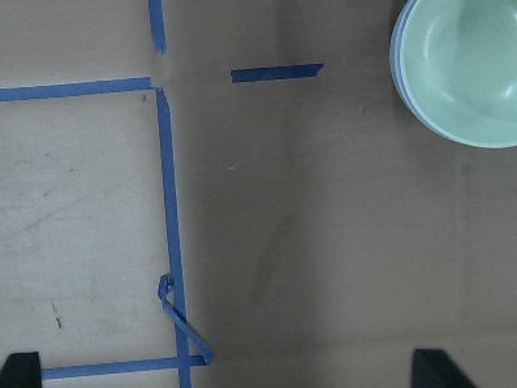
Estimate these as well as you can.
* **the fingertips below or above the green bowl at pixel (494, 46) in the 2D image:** below
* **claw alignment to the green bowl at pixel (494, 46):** right: 23.0 cm; up: 9.8 cm
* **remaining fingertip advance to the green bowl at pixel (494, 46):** 32.1 cm
